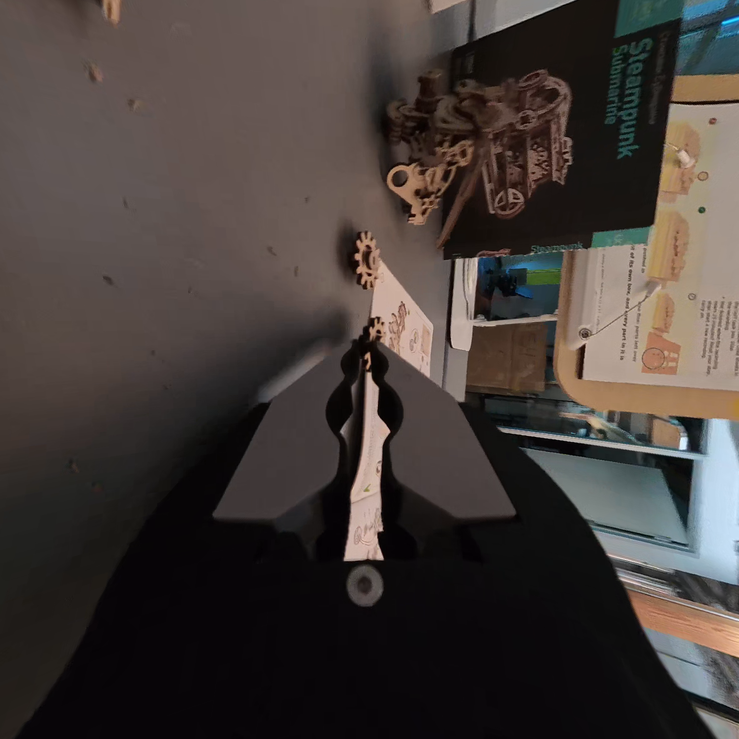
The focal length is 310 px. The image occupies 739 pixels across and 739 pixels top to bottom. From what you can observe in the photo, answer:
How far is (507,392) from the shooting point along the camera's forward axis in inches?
104.13

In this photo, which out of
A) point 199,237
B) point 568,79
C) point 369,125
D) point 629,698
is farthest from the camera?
point 568,79

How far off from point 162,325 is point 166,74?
0.210 ft

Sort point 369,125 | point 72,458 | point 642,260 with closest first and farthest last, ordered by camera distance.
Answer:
point 72,458 → point 369,125 → point 642,260

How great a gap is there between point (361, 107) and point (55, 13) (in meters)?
0.138

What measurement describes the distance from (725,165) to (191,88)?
0.475 meters

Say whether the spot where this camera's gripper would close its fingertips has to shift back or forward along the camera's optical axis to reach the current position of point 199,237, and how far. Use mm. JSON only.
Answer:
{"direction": "back", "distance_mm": 62}

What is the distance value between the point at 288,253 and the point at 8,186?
0.076 m

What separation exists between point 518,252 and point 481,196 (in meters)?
0.067

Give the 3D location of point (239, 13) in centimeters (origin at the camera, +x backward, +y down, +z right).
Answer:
(-9.6, -11.0, -4.0)

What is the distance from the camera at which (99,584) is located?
75mm

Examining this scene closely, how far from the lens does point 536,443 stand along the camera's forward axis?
14.296ft

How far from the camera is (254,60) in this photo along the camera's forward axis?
4.02 inches

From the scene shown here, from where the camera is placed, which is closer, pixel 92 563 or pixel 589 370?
pixel 92 563

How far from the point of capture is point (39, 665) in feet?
0.219

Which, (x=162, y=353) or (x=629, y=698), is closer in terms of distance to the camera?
(x=629, y=698)

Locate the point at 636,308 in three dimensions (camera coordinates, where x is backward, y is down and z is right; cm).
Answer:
(-32.0, -6.3, 27.5)

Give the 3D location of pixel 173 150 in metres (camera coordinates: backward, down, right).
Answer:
(-0.082, -0.058, -0.052)

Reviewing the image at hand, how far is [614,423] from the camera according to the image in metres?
3.711

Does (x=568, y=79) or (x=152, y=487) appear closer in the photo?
(x=152, y=487)

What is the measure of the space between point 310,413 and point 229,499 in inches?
1.23

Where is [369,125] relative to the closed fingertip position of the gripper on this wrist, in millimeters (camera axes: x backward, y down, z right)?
(-20, -123, 1)

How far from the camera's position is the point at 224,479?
0.072 metres

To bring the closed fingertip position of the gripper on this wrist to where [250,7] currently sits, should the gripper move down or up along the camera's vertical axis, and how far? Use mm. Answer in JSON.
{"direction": "up", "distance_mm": 103}

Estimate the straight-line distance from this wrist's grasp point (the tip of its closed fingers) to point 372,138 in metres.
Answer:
0.122

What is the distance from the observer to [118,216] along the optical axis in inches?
2.86

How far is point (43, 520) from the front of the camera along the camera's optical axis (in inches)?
2.58
